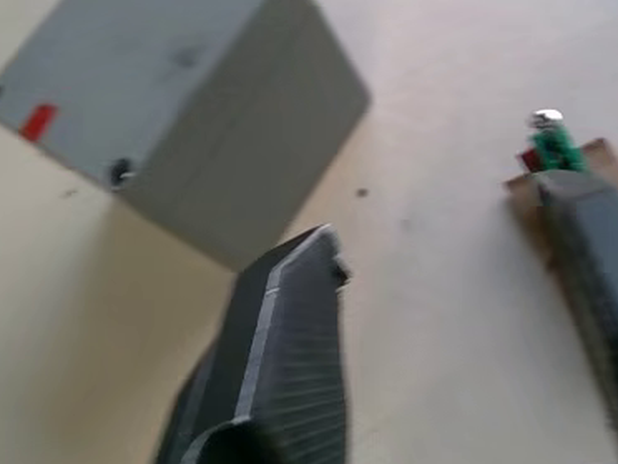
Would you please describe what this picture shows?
A blurry view shows dark gripper fingers over a pale surface, with a grey box-shaped object bearing a red mark at the upper left and a small green, brown and silver item partly hidden on the right.
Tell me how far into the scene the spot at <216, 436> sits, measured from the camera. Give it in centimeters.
6.8 centimeters
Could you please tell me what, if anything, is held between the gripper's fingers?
Nothing
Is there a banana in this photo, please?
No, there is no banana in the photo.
